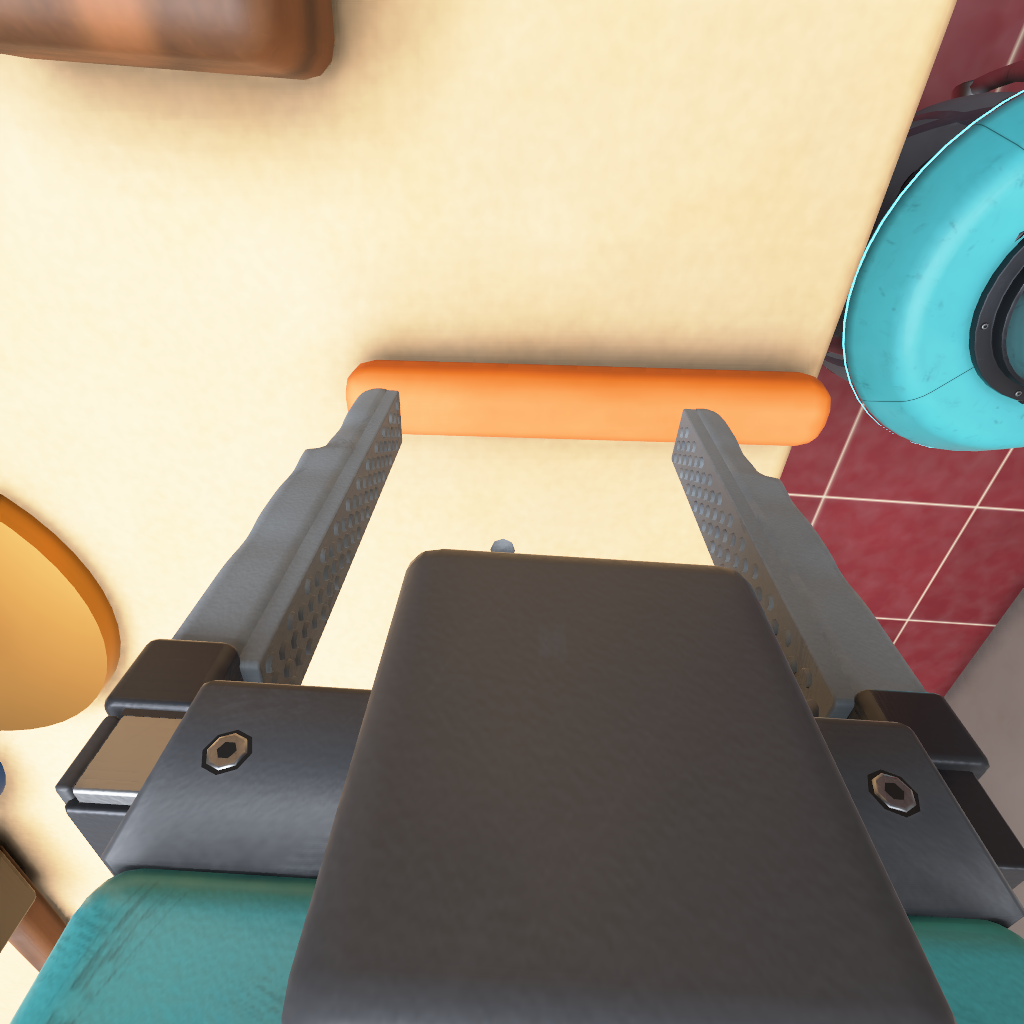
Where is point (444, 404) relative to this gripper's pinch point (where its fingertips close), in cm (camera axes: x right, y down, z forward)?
(-3.2, -1.3, 3.7)

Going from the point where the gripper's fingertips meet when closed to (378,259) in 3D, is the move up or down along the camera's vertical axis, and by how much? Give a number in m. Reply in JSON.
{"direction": "up", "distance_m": 0.065}

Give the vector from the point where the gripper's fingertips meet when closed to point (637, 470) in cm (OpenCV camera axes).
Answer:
(4.7, 0.7, 7.9)

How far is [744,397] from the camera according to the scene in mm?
201

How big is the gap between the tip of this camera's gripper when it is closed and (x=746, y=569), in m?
0.076

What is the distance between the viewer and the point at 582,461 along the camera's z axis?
0.244 meters

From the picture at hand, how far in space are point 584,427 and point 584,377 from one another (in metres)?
0.018

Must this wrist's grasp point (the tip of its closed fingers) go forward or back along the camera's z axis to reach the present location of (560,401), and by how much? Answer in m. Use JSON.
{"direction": "forward", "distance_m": 0.036}

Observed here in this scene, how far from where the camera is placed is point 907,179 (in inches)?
21.93

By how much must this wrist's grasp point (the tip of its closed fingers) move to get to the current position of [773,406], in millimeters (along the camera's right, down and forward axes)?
(85, -12, 35)

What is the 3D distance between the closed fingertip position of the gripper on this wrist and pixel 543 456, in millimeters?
77

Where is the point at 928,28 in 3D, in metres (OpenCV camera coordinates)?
(0.121, -0.141, 0.165)

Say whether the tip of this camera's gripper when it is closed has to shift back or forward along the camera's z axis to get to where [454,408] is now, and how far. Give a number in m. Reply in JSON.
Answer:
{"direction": "forward", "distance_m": 0.038}

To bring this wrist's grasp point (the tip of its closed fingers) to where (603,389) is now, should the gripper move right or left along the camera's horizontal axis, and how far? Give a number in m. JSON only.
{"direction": "right", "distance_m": 0.025}

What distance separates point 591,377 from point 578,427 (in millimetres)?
18

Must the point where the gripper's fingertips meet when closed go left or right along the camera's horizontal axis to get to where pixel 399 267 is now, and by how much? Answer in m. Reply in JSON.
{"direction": "left", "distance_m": 0.048}

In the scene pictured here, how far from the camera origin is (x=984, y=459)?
3.455 feet

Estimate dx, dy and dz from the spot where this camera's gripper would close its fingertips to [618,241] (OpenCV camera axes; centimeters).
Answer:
(2.9, -6.9, 3.1)

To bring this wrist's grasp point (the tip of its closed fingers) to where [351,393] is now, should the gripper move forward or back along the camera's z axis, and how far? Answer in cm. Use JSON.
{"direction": "forward", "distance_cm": 3.9}

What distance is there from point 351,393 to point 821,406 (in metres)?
0.169
